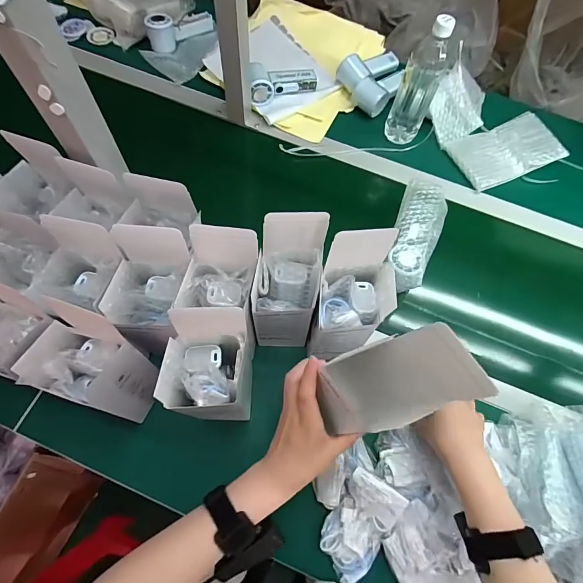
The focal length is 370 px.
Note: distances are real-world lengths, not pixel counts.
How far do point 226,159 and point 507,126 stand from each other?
23.26 inches

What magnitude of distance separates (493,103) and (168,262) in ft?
3.460

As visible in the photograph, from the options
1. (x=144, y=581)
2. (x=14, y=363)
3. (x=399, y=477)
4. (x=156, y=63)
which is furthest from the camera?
(x=156, y=63)

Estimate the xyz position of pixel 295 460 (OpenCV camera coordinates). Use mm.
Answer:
(4, 166, 363)

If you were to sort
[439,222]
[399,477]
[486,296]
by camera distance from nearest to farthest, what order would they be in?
[399,477]
[439,222]
[486,296]

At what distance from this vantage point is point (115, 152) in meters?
0.425

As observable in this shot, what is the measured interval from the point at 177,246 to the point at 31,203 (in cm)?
22.7

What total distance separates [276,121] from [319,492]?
2.176 feet

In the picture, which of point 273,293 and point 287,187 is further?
point 287,187

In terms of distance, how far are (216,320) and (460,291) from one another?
954mm

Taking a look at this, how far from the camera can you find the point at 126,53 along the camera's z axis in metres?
0.786

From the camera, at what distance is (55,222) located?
0.368 m

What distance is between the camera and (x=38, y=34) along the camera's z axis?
29.2cm

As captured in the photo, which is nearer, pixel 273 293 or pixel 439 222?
pixel 273 293

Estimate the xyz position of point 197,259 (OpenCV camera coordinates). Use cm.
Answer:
(-10.4, -3.5, 40.7)

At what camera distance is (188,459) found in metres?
0.696

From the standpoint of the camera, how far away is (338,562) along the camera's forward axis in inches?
18.09

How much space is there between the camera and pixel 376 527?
464mm

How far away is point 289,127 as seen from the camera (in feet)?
2.449

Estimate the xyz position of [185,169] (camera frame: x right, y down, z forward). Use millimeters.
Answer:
(-222, -257, 778)

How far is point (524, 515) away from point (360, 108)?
2.405 feet

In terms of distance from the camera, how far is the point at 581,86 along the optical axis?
1.417m
